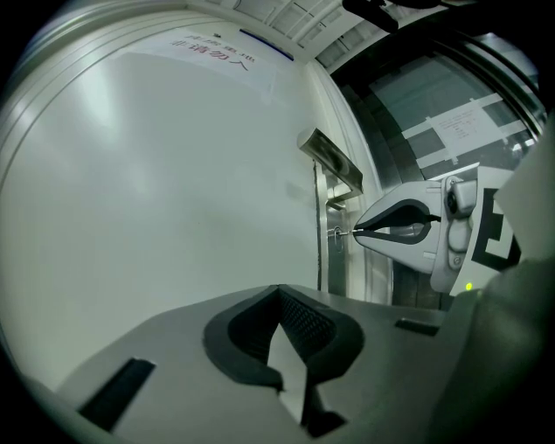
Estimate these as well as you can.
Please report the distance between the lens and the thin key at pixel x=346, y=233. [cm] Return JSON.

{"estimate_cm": 19.9}

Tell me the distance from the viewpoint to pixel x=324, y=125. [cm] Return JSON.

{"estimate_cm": 29.4}

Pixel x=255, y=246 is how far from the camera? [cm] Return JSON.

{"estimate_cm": 12.6}

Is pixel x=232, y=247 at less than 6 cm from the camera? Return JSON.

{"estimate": false}

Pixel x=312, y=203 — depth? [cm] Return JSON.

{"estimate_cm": 19.0}

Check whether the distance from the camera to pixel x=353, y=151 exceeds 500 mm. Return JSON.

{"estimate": false}

